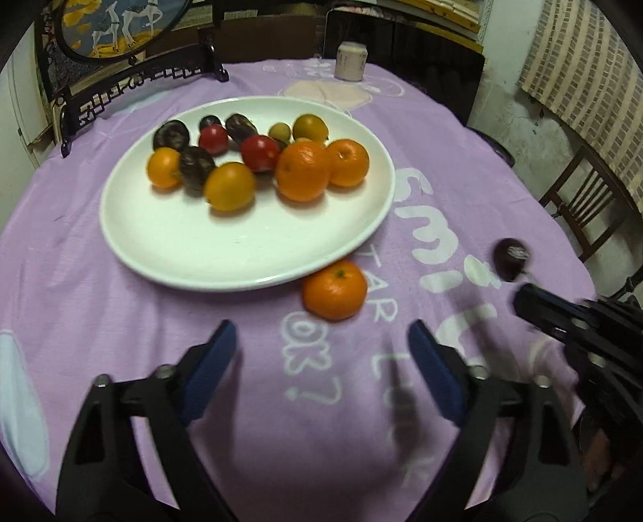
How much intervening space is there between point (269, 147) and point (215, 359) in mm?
144

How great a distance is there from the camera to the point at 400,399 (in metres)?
0.12

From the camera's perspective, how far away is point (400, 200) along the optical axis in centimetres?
21.7

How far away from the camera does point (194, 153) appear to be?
16.6 cm

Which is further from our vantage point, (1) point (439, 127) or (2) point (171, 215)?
(1) point (439, 127)

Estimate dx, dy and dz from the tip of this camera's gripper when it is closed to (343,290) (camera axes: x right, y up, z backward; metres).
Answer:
(0.012, 0.015, -0.002)

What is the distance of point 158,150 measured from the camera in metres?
0.17

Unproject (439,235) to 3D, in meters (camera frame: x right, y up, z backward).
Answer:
(0.102, 0.017, -0.197)

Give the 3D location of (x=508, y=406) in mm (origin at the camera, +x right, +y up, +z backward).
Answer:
(63, -51, -53)

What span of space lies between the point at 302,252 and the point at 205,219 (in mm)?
82

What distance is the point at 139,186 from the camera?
0.18 metres

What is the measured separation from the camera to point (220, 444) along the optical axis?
0.10 m

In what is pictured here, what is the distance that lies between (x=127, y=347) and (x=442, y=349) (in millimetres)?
177

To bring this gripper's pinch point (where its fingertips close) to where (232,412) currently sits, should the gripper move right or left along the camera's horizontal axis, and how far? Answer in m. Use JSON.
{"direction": "left", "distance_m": 0.049}

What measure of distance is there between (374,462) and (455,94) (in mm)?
1652

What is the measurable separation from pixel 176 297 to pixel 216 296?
2.9cm

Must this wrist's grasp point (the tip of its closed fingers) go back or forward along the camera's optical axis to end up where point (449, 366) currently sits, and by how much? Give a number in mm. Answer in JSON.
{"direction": "back", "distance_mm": 55}

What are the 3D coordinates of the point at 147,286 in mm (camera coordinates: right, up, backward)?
(-123, -22, -142)

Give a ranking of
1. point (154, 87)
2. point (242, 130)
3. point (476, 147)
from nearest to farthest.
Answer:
point (242, 130) → point (476, 147) → point (154, 87)

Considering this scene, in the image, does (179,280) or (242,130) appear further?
(242,130)

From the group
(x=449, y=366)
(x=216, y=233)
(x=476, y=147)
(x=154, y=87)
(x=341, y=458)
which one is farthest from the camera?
(x=154, y=87)

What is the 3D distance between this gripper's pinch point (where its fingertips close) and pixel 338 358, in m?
0.03

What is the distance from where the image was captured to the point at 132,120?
0.30 meters

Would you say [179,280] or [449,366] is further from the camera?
[179,280]

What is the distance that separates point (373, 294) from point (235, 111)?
0.26 metres

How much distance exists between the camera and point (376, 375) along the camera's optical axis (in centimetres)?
13.1

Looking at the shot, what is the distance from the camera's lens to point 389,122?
1.024ft
